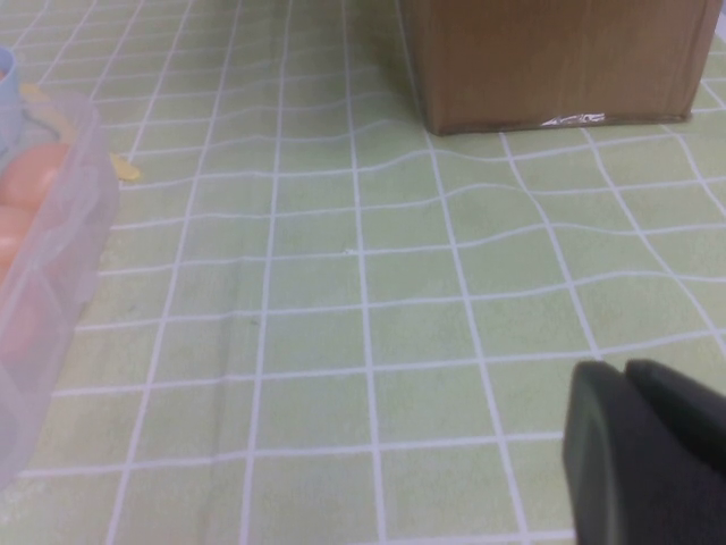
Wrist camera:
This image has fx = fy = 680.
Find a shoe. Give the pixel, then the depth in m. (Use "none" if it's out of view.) none
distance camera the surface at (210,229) Roughly 0.380 meters.
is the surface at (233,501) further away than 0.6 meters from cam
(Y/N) N.
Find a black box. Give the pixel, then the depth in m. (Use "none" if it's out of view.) none
